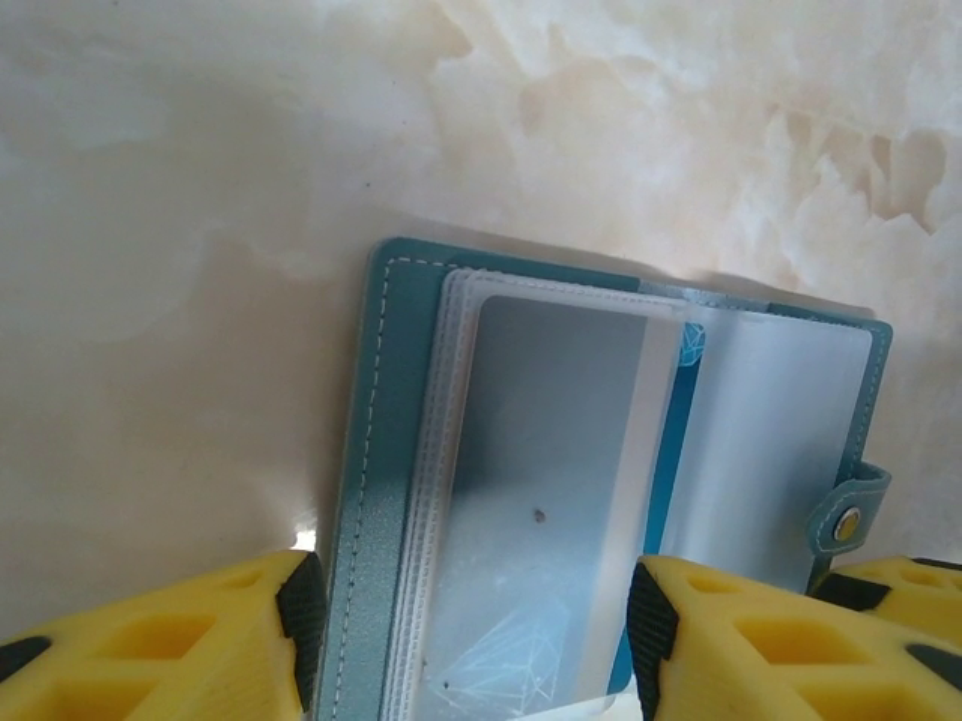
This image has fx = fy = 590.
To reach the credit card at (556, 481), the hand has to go right.
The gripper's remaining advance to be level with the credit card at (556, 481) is 2 centimeters.
